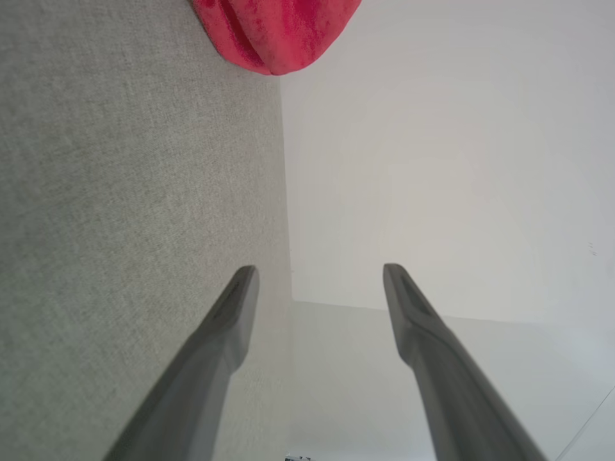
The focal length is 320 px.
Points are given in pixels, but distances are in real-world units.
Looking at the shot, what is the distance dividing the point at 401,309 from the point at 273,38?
0.560 feet

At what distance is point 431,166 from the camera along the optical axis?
0.582m

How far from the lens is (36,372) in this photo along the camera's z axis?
4.94 inches

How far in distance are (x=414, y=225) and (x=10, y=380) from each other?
64.0 cm

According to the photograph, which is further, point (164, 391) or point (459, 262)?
point (459, 262)

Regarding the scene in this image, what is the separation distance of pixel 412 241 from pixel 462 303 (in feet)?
0.716

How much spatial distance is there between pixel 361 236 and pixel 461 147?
0.895ft

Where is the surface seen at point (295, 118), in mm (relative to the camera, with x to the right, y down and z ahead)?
(-23, -211, 590)

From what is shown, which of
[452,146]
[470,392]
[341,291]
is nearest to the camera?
[470,392]

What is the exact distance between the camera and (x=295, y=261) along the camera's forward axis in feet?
2.533

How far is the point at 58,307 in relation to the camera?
0.131 metres

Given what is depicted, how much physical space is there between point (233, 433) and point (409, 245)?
51.3 cm

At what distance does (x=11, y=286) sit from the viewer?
114 mm

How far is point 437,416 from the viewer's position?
2.49 inches

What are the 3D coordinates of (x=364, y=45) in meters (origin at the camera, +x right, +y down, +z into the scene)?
(0.093, -0.305, 0.501)

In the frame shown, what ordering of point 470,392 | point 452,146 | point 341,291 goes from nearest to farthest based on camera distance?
point 470,392, point 452,146, point 341,291

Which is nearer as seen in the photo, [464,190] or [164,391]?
[164,391]

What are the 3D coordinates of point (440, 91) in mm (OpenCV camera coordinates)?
(225, -235, 511)

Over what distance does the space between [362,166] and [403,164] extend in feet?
0.262

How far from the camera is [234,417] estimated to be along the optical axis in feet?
0.941

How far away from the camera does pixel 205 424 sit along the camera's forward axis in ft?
0.214

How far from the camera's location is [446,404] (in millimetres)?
61

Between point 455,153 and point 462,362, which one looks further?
point 455,153
